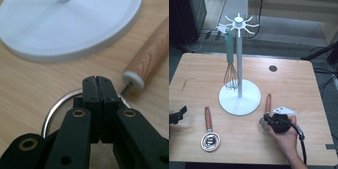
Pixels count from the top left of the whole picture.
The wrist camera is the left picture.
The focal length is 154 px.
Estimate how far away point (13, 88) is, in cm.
16.8
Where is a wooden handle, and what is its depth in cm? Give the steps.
Position in the image: (158, 45)
Endpoints: (148, 39), (168, 53)
Apparent span = √((168 − 148)² + (53 − 39)²) = 24 px
Actual span ≈ 2.3 cm
Distance = focal length × actual span / apparent span = 154 × 2.3 / 24 = 14.8 cm
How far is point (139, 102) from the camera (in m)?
0.137
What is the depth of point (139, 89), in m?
0.142
